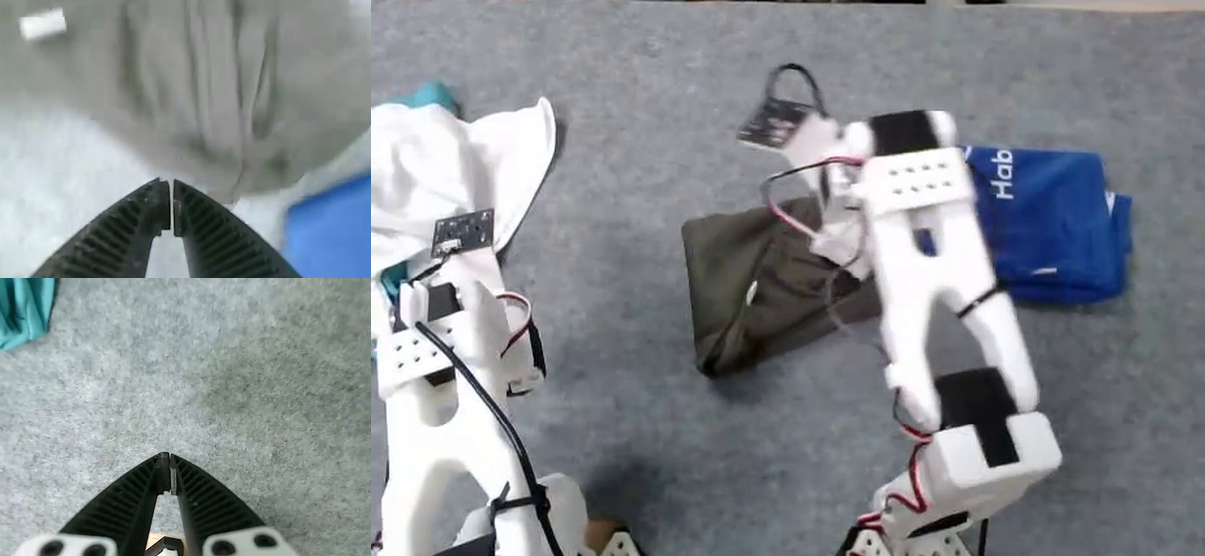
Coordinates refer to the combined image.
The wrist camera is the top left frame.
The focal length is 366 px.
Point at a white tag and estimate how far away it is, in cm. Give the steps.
Location: (42, 22)
Opposite edges: (20, 31), (64, 19)
Apparent size = √((64 - 20)² + (31 - 19)²) = 46 px
Real size ≈ 2.3 cm
Depth = focal length · real size / apparent size = 366 · 2.3 / 46 = 18.3 cm
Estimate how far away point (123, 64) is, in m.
0.18
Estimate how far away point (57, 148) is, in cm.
20.2
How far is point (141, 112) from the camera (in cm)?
19.4
